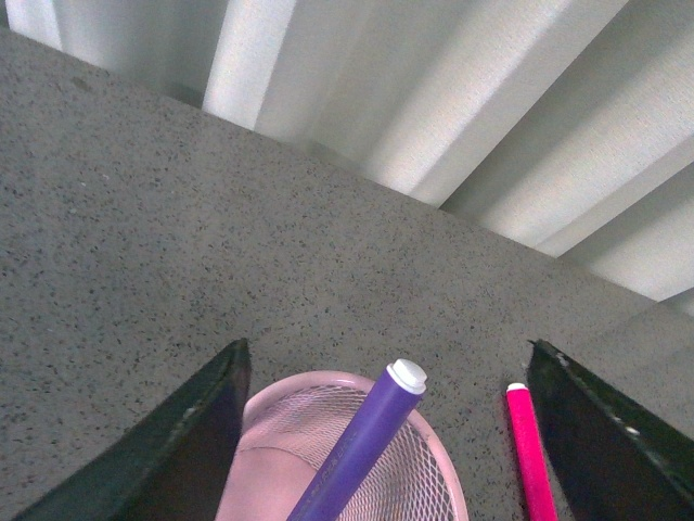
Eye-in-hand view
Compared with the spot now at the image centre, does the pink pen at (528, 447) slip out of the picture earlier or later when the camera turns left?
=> Earlier.
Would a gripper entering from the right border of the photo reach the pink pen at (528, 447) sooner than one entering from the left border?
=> Yes.
